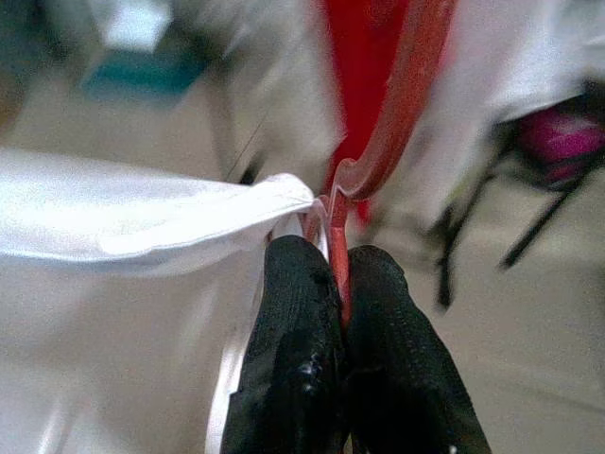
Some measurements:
pixel [312, 293] depth estimate	3 in
pixel [409, 304] / pixel [591, 371] distance	42 in
pixel [322, 292] distance from pixel [446, 367]	1 in
pixel [398, 311] range from camera	3 in
